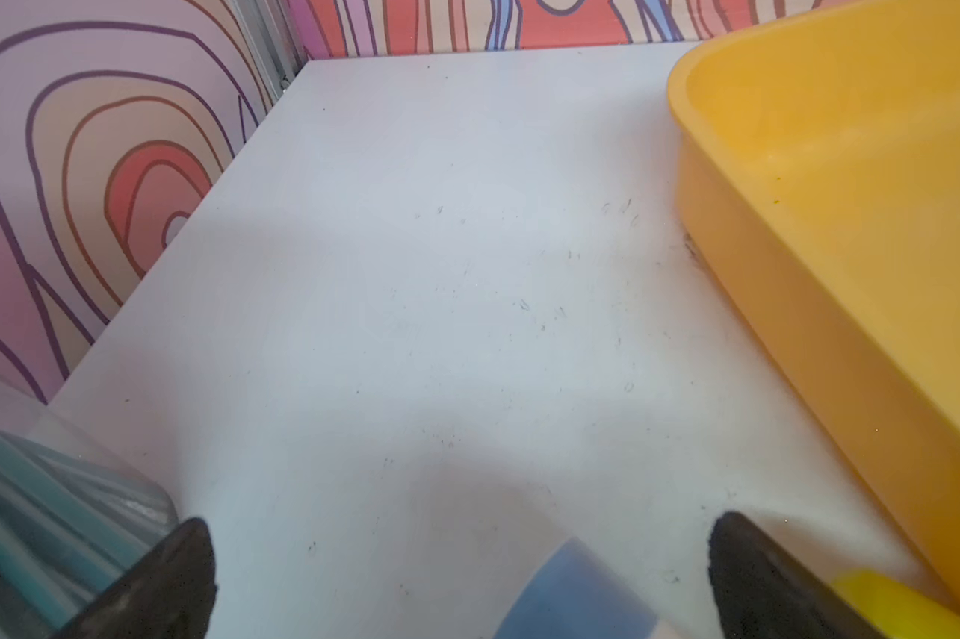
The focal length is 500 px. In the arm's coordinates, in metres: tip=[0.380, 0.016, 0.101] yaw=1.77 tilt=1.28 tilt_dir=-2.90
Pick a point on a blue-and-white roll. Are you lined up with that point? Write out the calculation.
Blue-and-white roll: pixel (567, 616)
Spot straight below the gripper: (483, 629)
Error right in the image ≈ 0.023 m
Error up in the image ≈ 0.001 m
Image right, in the arm's axes = (cos(yaw), sin(yaw)) = (cos(1.77), sin(1.77)) = (-0.198, 0.980)
Image up, in the arm's axes = (-sin(yaw), cos(yaw)) = (-0.980, -0.198)
Move = error right × image right + error up × image up = 0.023 × (-0.198, 0.980) + 0.001 × (-0.980, -0.198) = (-0.006, 0.022) m
Goal = tip + move = (0.380, 0.016) + (-0.006, 0.022) = (0.374, 0.038) m
Distance to move = √((-0.006)² + 0.022²) = 0.023 m
Lined up (within 0.02 m)? 0.023 ≥ 0.02, so no
